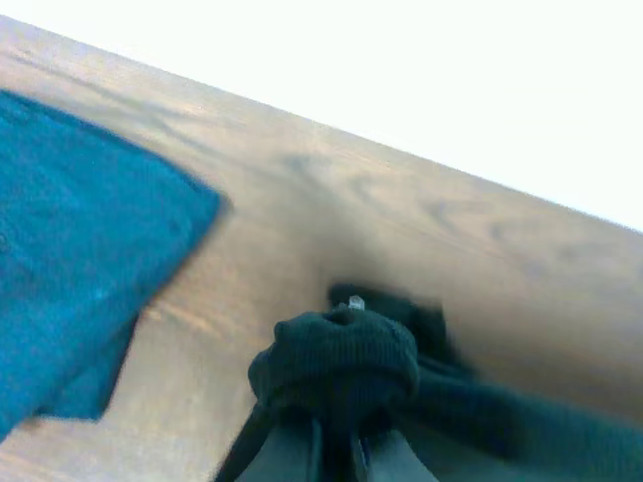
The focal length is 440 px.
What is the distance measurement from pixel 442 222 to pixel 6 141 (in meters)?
0.497

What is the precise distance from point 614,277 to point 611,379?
15.5 cm

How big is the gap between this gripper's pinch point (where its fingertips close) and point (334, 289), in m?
0.400

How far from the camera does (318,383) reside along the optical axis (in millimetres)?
85

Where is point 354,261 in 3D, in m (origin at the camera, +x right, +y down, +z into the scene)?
(0.040, 0.025, 0.519)

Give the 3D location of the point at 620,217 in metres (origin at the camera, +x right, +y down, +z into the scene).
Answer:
(0.457, -0.036, 0.643)

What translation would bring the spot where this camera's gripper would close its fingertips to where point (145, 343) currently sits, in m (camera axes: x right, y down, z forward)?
(-0.172, 0.065, 0.329)

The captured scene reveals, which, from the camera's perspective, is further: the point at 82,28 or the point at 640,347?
the point at 82,28

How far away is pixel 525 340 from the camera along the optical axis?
510 millimetres

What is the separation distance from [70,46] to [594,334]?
2.611ft

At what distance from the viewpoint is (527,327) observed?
51.9 cm

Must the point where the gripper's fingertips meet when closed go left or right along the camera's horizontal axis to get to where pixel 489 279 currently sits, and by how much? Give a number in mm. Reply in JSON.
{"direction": "right", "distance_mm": 211}

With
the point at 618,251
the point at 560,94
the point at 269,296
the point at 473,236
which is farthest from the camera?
the point at 618,251

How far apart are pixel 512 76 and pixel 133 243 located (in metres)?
0.456

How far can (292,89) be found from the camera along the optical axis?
0.598 m

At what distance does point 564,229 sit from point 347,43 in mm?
401

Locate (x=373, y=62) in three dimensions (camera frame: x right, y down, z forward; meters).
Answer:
(0.064, -0.221, 0.535)

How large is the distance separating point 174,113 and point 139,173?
0.568 feet

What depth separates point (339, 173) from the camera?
23.08 inches

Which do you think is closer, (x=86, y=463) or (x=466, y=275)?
(x=86, y=463)

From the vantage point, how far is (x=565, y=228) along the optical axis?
61.9 centimetres

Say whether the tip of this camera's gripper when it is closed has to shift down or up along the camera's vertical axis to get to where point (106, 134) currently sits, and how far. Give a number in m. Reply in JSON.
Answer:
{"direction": "up", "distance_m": 0.145}

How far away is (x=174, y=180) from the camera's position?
449mm

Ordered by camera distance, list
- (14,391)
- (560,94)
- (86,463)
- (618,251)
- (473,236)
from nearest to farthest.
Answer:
(14,391) → (86,463) → (560,94) → (473,236) → (618,251)

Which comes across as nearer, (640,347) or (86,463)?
(86,463)

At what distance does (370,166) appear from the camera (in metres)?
0.603

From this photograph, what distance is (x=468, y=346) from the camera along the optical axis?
1.610ft
